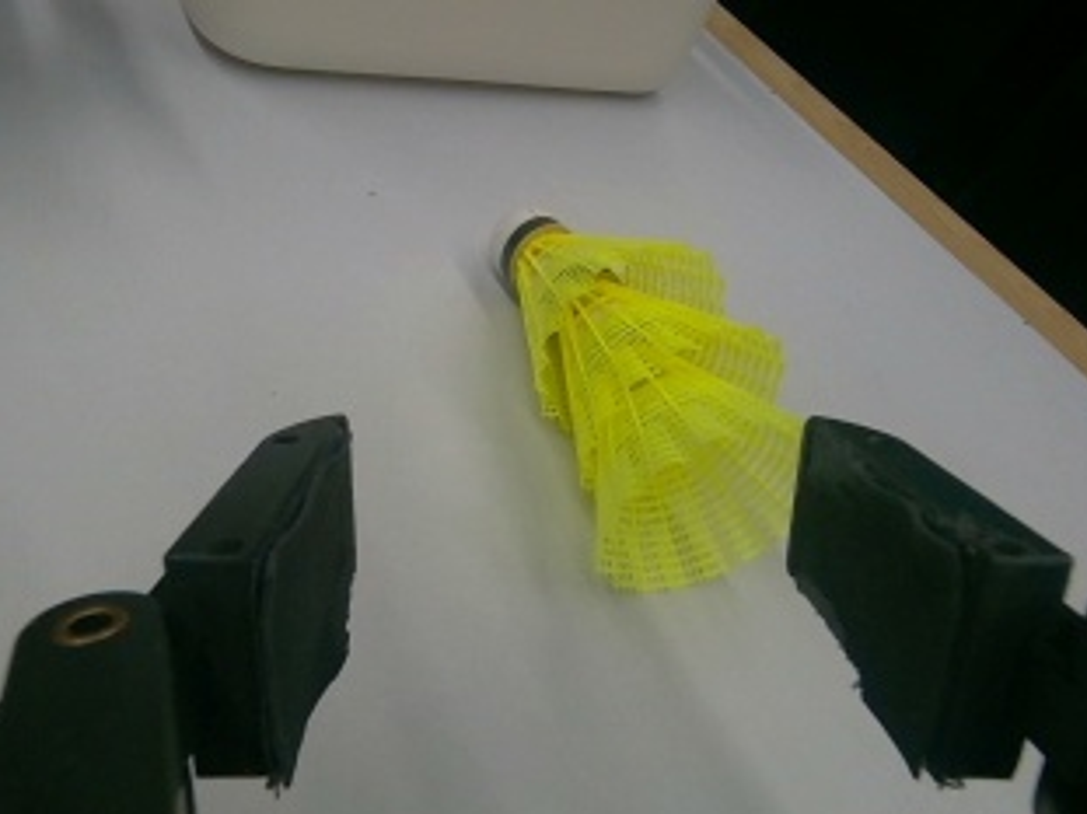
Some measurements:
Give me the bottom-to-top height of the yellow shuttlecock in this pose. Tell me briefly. It stands 5.4 cm high.
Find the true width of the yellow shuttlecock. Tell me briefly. Just about 6.5 cm.
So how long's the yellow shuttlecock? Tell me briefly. About 9.9 cm, I think.
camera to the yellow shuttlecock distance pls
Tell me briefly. It's roughly 17.5 cm from the lens.
